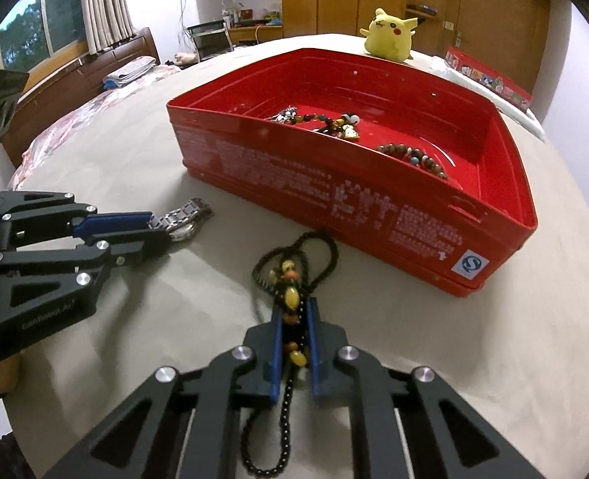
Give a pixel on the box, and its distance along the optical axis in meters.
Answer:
(335,191), 0.126 meters

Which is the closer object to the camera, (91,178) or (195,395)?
(195,395)

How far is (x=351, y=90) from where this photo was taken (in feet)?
0.91

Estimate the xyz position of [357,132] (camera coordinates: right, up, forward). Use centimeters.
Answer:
(6.5, 11.1, 23.5)

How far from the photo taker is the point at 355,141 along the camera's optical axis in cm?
22.5

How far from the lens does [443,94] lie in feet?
0.71

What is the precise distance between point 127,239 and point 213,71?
18.56 inches

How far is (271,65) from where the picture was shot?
0.750ft

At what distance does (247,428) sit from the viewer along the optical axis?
8.7 centimetres

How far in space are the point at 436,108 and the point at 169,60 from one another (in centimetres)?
303.2

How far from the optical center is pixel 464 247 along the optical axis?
10.2 cm

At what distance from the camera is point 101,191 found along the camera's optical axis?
7.60 inches

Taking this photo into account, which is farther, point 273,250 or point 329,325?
point 273,250

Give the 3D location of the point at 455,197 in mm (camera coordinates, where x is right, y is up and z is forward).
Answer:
(68, 18, 88)

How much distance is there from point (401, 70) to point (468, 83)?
0.38m

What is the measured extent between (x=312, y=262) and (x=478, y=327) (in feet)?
0.37

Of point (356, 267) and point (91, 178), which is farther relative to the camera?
point (91, 178)

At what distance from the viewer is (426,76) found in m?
0.21
